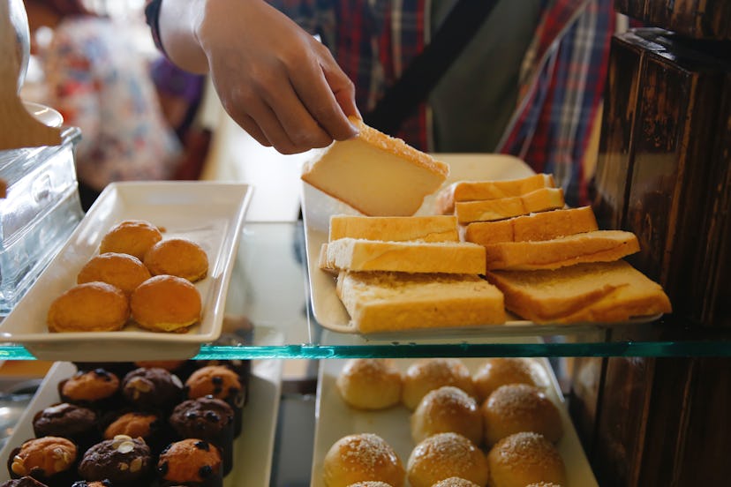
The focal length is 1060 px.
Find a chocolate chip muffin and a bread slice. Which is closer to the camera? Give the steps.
Chocolate chip muffin: at (207, 424), depth ≈ 76.7 cm
Bread slice: at (581, 294), depth ≈ 63.6 cm
Depths: 63.6 < 76.7
Answer: bread slice
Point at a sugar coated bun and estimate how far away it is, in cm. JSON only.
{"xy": [89, 309], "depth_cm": 62.9}
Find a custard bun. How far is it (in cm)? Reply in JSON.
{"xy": [520, 413], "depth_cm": 81.2}
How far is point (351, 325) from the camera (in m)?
0.628
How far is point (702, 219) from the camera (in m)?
0.636
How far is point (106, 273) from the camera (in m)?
0.682
